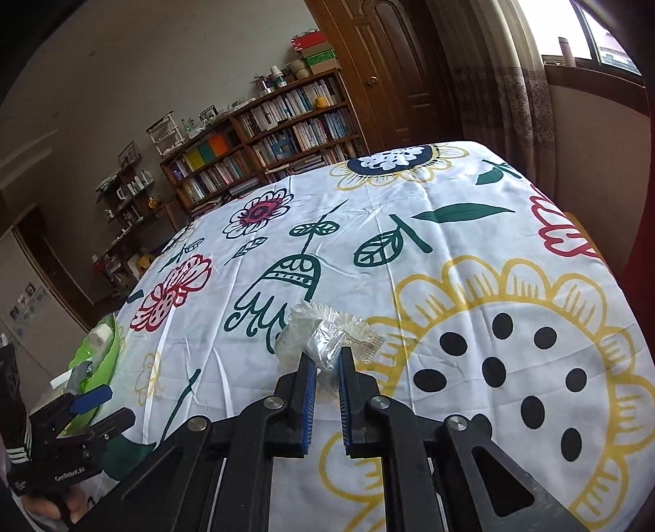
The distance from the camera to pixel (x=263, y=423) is 6.6 cm.
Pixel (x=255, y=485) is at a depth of 4.3 cm.
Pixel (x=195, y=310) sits 28.4 cm from the camera.
